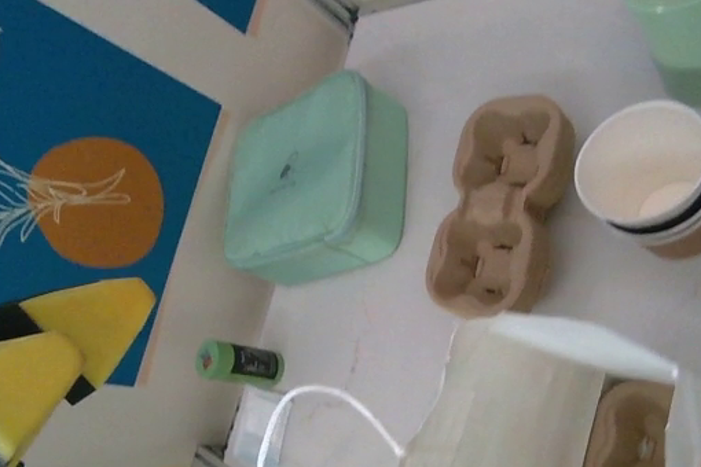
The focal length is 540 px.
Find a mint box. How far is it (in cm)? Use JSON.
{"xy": [319, 179], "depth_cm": 64.6}
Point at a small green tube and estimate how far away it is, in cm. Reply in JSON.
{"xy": [238, 364], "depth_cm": 68.8}
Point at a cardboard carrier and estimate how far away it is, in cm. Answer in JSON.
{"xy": [632, 427], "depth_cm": 43.1}
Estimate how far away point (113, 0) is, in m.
0.640
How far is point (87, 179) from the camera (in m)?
0.651
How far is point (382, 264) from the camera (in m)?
0.675
